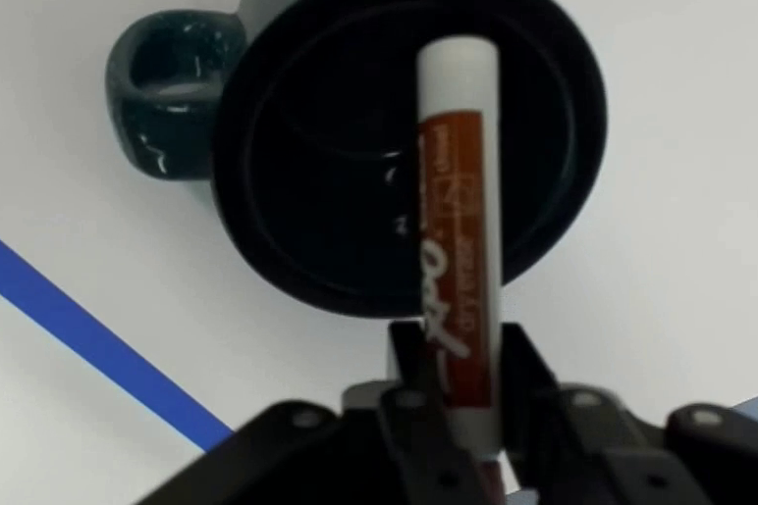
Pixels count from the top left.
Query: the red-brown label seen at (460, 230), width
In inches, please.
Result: Width-wise, the red-brown label seen at (460, 230) comes in at 0.5 inches.
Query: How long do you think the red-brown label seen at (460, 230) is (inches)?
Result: The length of the red-brown label seen at (460, 230) is about 2.5 inches.
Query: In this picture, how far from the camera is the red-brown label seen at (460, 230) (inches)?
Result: In this image, the depth of the red-brown label seen at (460, 230) is roughly 6.0 inches.
